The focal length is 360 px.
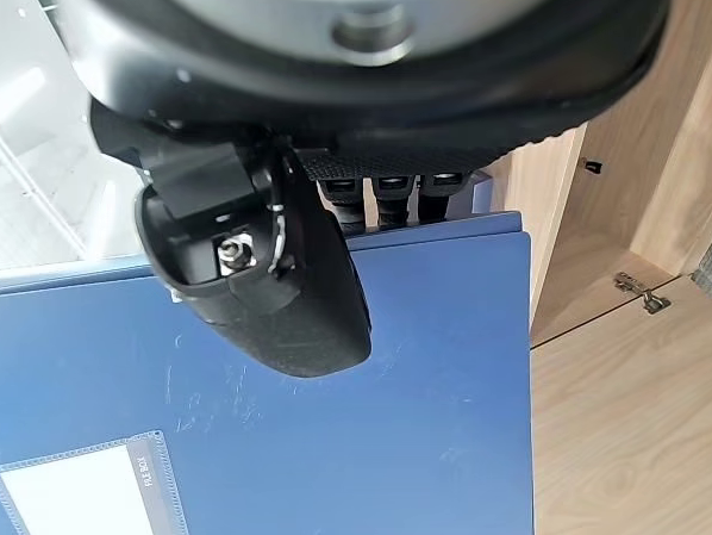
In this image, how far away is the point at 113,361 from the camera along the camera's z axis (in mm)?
131

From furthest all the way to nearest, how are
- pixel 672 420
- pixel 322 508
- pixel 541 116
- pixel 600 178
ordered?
pixel 600 178
pixel 672 420
pixel 322 508
pixel 541 116

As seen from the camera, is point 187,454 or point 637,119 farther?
point 637,119

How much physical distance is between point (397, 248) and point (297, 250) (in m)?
0.100

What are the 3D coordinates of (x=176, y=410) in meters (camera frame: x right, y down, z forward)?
(-0.071, 0.056, 0.141)

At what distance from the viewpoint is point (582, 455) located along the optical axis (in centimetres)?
54.7

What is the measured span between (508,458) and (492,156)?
0.626ft

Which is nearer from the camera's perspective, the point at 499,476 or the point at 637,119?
the point at 499,476

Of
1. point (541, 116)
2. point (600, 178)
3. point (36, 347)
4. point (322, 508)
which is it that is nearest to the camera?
point (541, 116)

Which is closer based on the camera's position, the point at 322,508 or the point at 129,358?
the point at 129,358

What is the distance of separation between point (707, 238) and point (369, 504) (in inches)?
31.25

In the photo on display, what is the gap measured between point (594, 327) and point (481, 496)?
22.16 inches

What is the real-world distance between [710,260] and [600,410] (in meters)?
0.364

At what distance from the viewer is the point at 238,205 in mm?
60

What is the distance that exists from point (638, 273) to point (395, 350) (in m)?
0.732

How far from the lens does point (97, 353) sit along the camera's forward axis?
0.426 ft

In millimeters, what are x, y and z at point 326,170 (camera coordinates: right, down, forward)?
(-7, -23, 85)

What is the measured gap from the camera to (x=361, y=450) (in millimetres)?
169

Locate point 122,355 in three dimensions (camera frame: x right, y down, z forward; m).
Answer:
(-0.086, 0.032, 0.131)

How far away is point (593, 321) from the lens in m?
0.654

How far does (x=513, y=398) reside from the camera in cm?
19.4

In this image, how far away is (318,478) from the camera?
0.166 m

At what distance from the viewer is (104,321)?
12.8 centimetres
